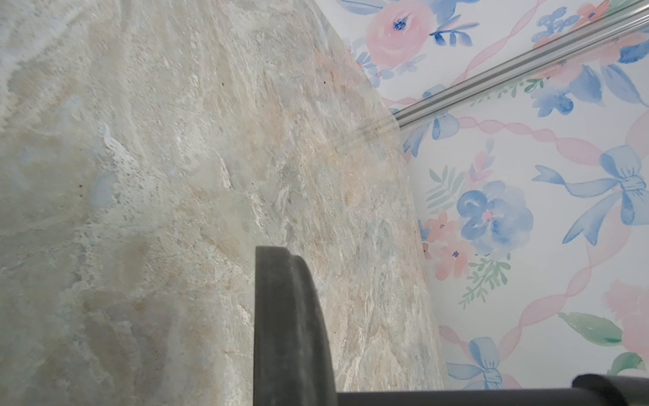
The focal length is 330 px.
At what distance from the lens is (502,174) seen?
0.76 meters

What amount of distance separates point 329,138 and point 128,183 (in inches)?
11.43

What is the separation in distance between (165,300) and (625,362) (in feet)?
2.44

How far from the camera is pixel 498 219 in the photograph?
28.99 inches

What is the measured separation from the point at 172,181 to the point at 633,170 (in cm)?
80.0

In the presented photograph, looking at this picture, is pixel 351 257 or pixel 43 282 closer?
pixel 43 282

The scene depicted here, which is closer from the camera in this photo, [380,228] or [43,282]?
[43,282]

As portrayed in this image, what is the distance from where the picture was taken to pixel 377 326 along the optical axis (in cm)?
40.5

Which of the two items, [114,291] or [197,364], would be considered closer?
[114,291]

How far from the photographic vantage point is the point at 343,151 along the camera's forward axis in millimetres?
465

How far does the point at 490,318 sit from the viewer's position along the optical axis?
686 mm

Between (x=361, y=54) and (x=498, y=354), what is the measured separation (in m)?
0.61

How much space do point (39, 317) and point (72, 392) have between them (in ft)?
0.10

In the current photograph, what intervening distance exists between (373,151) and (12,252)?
1.707 feet

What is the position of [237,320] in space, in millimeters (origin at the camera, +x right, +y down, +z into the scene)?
(-57, 72, 208)

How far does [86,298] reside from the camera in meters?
0.14

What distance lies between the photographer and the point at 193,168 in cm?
21.2

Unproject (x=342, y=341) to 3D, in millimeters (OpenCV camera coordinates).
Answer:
(17, 129, 321)

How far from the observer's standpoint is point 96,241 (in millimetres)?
147

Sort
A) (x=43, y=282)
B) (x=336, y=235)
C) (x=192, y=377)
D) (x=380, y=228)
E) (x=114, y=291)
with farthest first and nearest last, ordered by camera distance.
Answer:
(x=380, y=228) → (x=336, y=235) → (x=192, y=377) → (x=114, y=291) → (x=43, y=282)

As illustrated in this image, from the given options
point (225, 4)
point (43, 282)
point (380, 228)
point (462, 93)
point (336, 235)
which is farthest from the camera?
point (462, 93)

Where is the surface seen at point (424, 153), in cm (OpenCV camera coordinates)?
(24.4, -11.0, 85.9)

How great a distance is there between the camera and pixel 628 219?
63.7 centimetres
